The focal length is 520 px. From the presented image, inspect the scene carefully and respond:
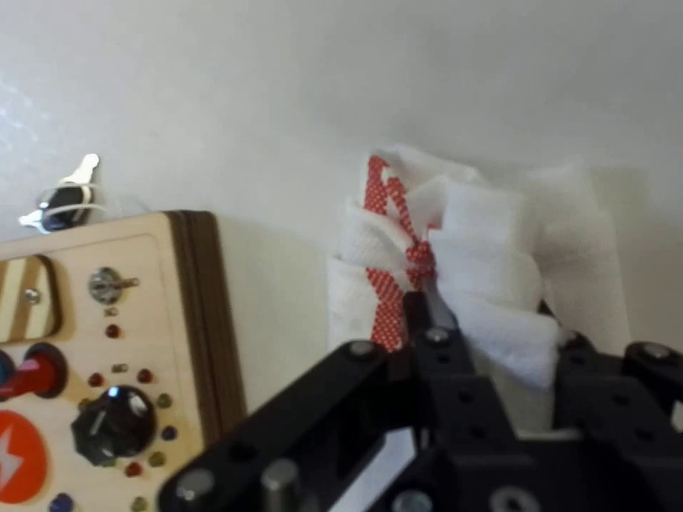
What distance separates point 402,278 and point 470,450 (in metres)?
0.08

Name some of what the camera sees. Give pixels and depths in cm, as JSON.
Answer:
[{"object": "board", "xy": [75, 306], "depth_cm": 21.0}, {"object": "towel", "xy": [484, 241], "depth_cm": 13.9}]

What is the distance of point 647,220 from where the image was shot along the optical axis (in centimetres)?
15.9

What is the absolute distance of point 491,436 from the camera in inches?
3.41

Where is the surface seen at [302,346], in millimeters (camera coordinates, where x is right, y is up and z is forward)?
(-16, -36, 208)

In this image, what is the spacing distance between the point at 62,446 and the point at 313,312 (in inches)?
4.58

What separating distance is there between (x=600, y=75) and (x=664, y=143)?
2.9cm

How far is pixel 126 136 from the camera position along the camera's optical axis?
9.10 inches

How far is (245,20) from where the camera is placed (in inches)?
8.12

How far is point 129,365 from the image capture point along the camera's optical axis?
0.667 ft

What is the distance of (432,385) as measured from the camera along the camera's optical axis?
0.333ft

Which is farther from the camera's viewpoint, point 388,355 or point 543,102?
point 543,102

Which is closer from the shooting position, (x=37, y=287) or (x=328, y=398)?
(x=328, y=398)

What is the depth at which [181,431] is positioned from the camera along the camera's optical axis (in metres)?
0.20

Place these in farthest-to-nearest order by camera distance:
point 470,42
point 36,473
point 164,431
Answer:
1. point 36,473
2. point 164,431
3. point 470,42

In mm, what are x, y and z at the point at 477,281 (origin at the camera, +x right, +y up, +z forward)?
(36, -7, 137)

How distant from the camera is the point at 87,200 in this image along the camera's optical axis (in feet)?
0.78

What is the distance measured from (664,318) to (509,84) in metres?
0.09
